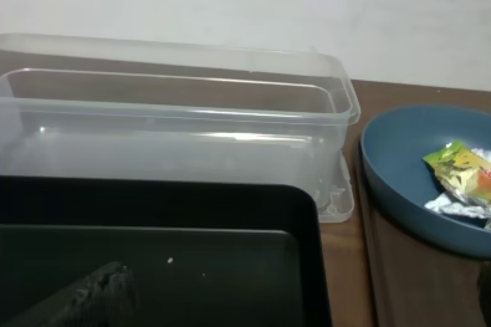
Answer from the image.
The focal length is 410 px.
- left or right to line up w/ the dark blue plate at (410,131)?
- right
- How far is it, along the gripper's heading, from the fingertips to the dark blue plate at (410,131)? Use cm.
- 32.4 centimeters
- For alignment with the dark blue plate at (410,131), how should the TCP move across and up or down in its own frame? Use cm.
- 11.4 centimeters right and 11.2 centimeters down
